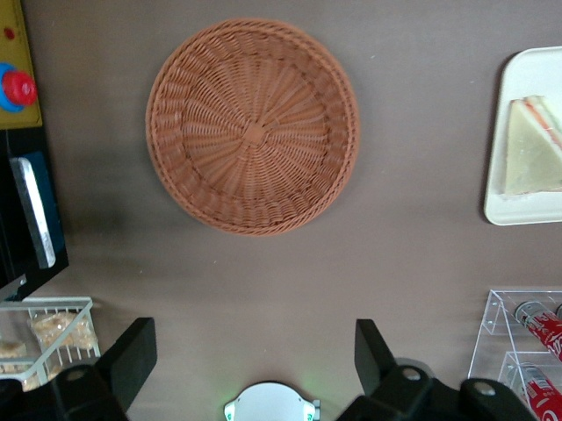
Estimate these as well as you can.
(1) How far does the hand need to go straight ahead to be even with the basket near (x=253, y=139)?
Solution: 0.368 metres
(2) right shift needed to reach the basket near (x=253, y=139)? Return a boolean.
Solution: false
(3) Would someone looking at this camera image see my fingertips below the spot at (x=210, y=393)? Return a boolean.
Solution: false
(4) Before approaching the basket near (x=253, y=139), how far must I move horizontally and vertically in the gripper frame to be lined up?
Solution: left by 0.031 metres, up by 0.107 metres
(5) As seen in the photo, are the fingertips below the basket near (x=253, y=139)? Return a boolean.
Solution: true
